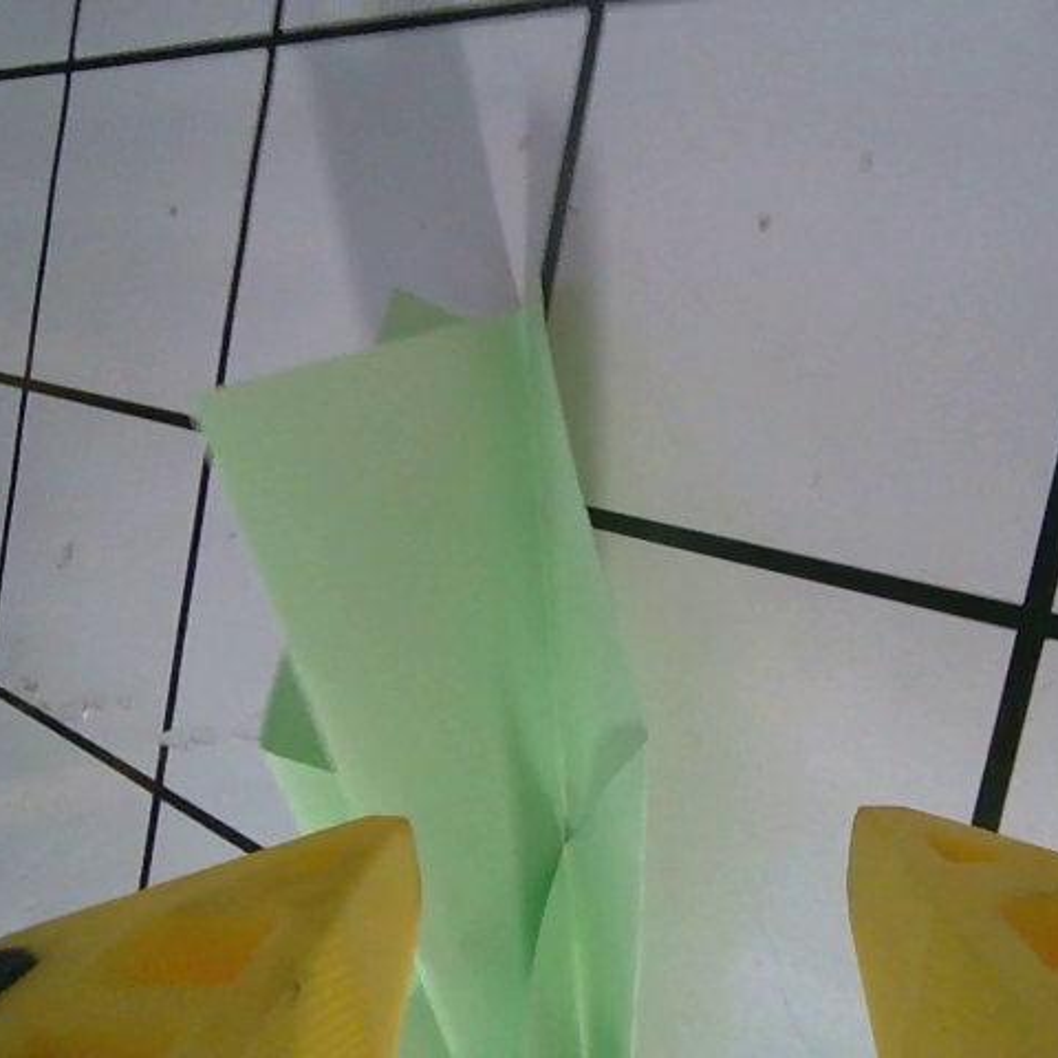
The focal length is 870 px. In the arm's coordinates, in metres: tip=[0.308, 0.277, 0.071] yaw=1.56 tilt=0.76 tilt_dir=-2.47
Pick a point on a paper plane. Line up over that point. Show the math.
Paper plane: pixel (435, 596)
Going straight down, the gripper lands at: (813, 772)
Gap right in the image ~ -0.048 m
Gap up in the image ~ 0.030 m
Image right, in the arm's axes = (cos(yaw), sin(yaw)) = (cos(1.56), sin(1.56)) = (0.011, 1.000)
Image up, in the arm's axes = (-sin(yaw), cos(yaw)) = (-1.000, 0.011)
Move = gap right * image right + gap up * image up = -0.048 * (0.011, 1.000) + 0.030 * (-1.000, 0.011) = (-0.031, -0.048) m
New position = tip + move = (0.308, 0.277) + (-0.031, -0.048) = (0.277, 0.229) m
Length of the move = sqrt((-0.031)**2 + (-0.048)**2) = 0.057 m
Lined up before the move (within 0.02 m)? 0.057 >= 0.02, so no
